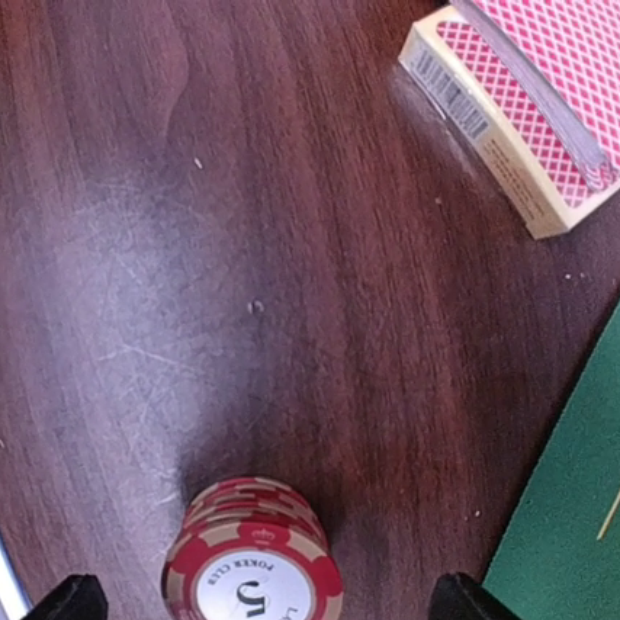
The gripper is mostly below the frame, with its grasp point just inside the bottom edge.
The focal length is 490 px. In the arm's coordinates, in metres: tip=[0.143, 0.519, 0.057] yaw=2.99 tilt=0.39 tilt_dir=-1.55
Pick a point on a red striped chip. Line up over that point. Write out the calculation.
Red striped chip: pixel (250, 587)
Where the gripper would land: (269, 595)
Offset right in the picture ~ -0.004 m
Offset up in the picture ~ 0.002 m
Picture right, in the arm's axes = (cos(yaw), sin(yaw)) = (cos(2.99), sin(2.99)) = (-0.989, 0.151)
Picture up, in the arm's axes = (-sin(yaw), cos(yaw)) = (-0.151, -0.989)
Move = offset right * picture right + offset up * picture up = -0.004 * (-0.989, 0.151) + 0.002 * (-0.151, -0.989) = (0.004, -0.003) m
Goal = tip + move = (0.143, 0.519) + (0.004, -0.003) = (0.147, 0.516) m
Length of the move = sqrt(0.004**2 + (-0.003)**2) = 0.005 m
Lined up to begin with (within 0.02 m)? 0.005 < 0.02, so yes
